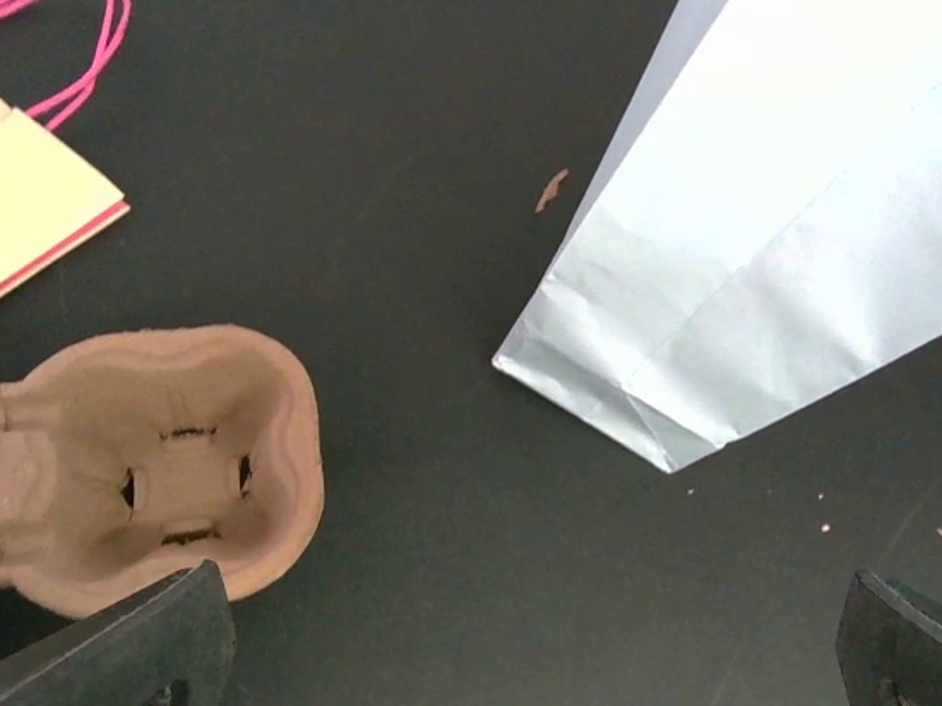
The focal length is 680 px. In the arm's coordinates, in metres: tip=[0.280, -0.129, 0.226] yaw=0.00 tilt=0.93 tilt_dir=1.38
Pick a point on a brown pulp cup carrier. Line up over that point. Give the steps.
Brown pulp cup carrier: pixel (151, 454)
Where the gripper would land: (411, 676)
Offset right in the picture ≈ -0.116 m
Offset up in the picture ≈ 0.080 m
Picture right, in the arm's axes = (cos(yaw), sin(yaw)) = (cos(0.00), sin(0.00)) = (1.000, 0.000)
Picture up, in the arm's axes = (-sin(yaw), cos(yaw)) = (0.000, 1.000)
Move = offset right × picture right + offset up × picture up = -0.116 × (1.000, 0.000) + 0.080 × (0.000, 1.000) = (-0.116, 0.080) m
Goal = tip + move = (0.280, -0.129) + (-0.116, 0.080) = (0.164, -0.049) m
Length of the move = √((-0.116)² + 0.080²) = 0.141 m
Lined up before moving (within 0.02 m)? 0.141 ≥ 0.02, so no
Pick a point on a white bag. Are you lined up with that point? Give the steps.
White bag: pixel (836, 172)
Where the gripper would land: (411, 676)
Offset right in the picture ≈ 0.090 m
Offset up in the picture ≈ 0.122 m
Picture right, in the arm's axes = (cos(yaw), sin(yaw)) = (cos(0.00), sin(0.00)) = (1.000, 0.000)
Picture up, in the arm's axes = (-sin(yaw), cos(yaw)) = (0.000, 1.000)
Move = offset right × picture right + offset up × picture up = 0.090 × (1.000, 0.000) + 0.122 × (0.000, 1.000) = (0.090, 0.122) m
Goal = tip + move = (0.280, -0.129) + (0.090, 0.122) = (0.370, -0.007) m
Length of the move = √(0.090² + 0.122²) = 0.152 m
Lined up (within 0.02 m)? 0.152 ≥ 0.02, so no
